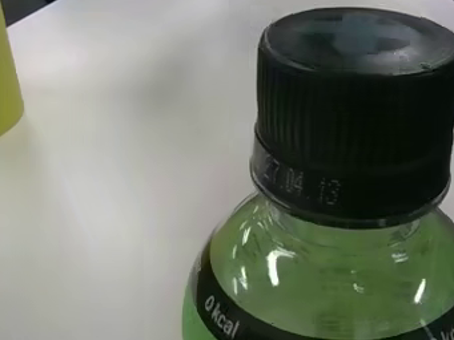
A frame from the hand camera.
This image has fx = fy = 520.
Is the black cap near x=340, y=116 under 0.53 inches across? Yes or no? No.
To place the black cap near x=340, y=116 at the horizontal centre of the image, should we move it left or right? left
